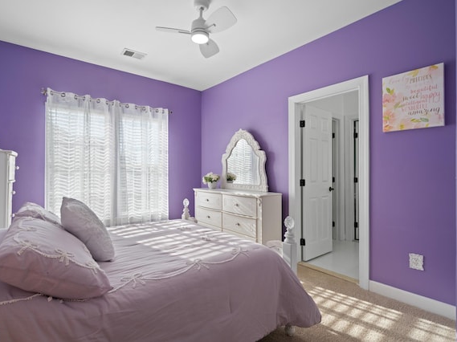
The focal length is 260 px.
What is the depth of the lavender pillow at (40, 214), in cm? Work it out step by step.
Edge pixels: (13, 214), (60, 221)
True size ≈ 33.0 cm
Apparent size = sqrt((60 - 13)^2 + (221 - 214)^2) = 48 px
Distance = focal length * true size / apparent size = 260 * 33.0 / 48 = 178.8 cm
